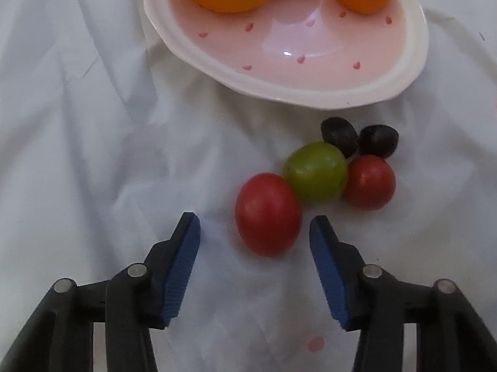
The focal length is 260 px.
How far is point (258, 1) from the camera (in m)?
0.140
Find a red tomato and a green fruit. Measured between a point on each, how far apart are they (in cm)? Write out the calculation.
Red tomato: at (267, 206), depth ≈ 11.1 cm
Green fruit: at (315, 171), depth ≈ 12.1 cm
Difference across the image ≈ 2.7 cm
Depth difference = 12.1 - 11.1 = 1.0 cm
Straight-line distance = sqrt(difference across the image^2 + depth difference^2) = sqrt(2.7^2 + 1.0^2) = 2.9 cm
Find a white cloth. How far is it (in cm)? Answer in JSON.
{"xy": [46, 79], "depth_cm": 11.5}
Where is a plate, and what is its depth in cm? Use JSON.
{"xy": [300, 50], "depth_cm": 15.7}
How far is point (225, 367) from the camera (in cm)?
10.2
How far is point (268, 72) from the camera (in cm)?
14.4
